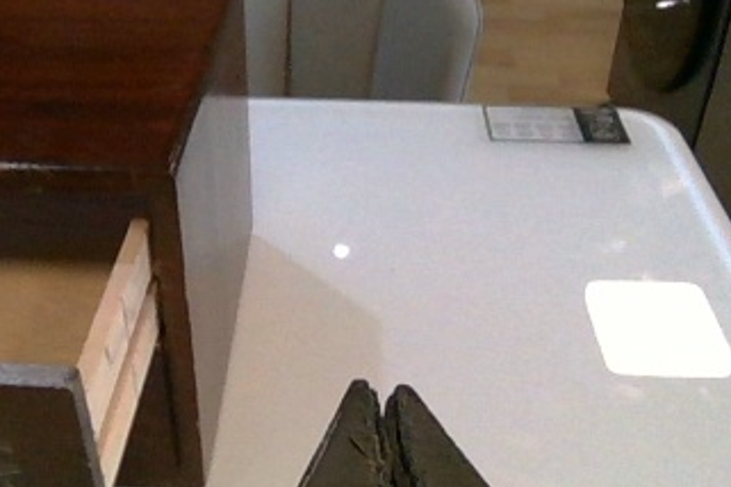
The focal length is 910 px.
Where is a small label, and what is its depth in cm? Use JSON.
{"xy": [508, 121], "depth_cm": 88.3}
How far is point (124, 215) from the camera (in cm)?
47.2
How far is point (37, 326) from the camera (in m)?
0.421
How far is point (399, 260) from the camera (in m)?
0.706
